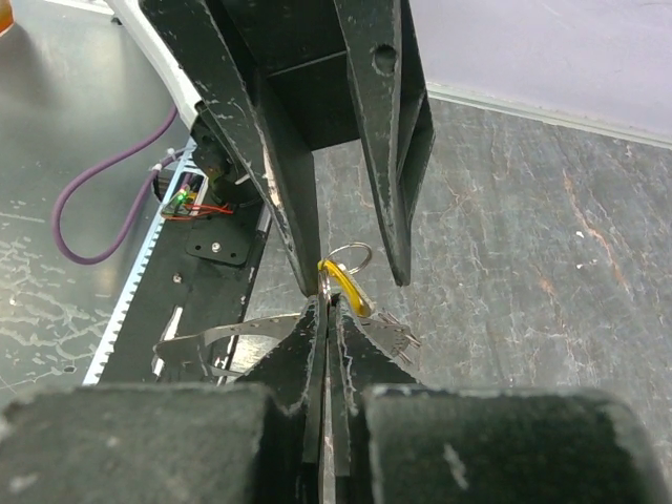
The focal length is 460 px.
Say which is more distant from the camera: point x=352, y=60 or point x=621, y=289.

point x=621, y=289

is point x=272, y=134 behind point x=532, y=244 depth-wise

no

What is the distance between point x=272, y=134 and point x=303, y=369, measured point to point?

10.3 cm

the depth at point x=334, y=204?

55.6 cm

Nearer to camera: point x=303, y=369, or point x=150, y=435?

point x=150, y=435

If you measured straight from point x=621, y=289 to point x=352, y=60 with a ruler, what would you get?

53.2 cm

